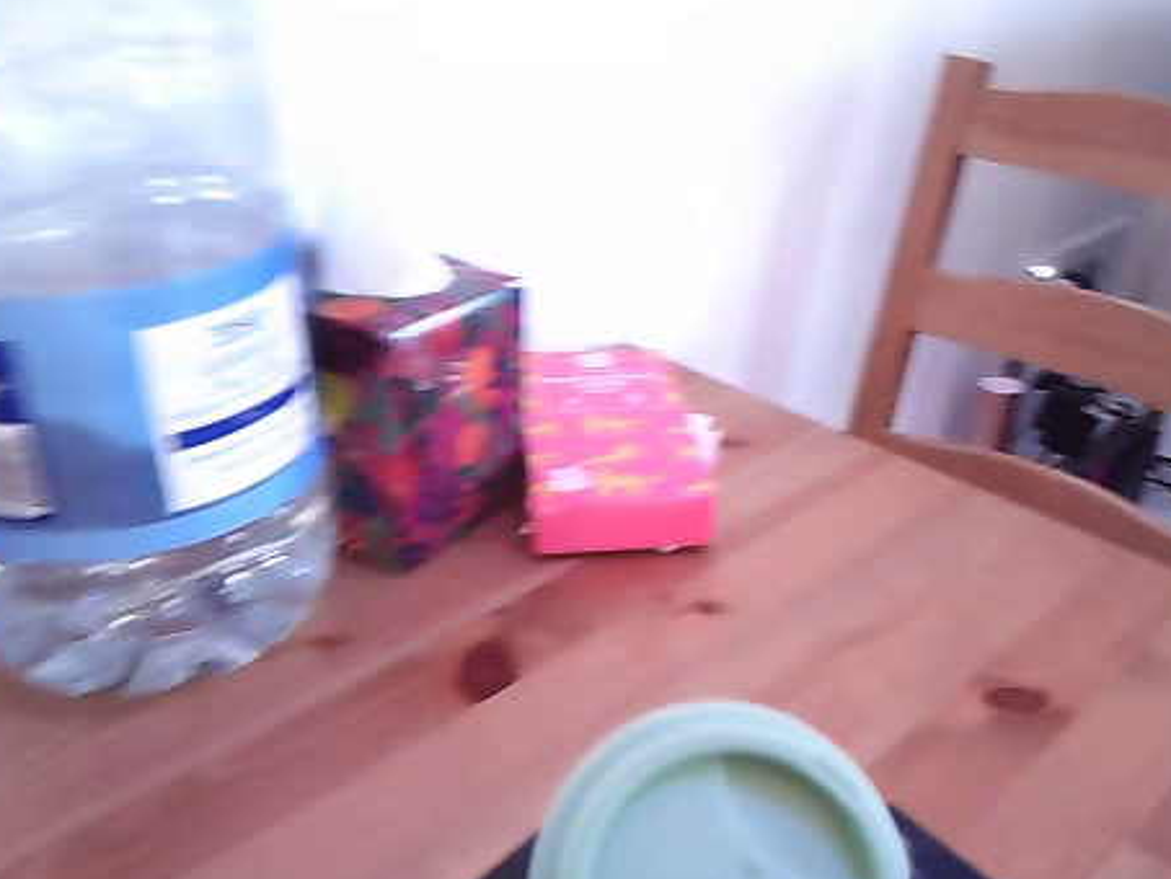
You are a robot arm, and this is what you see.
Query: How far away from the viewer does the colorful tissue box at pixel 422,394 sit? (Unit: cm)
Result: about 52.1 centimeters
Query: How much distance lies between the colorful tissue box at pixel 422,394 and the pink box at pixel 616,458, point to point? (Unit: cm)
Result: about 11.4 centimeters
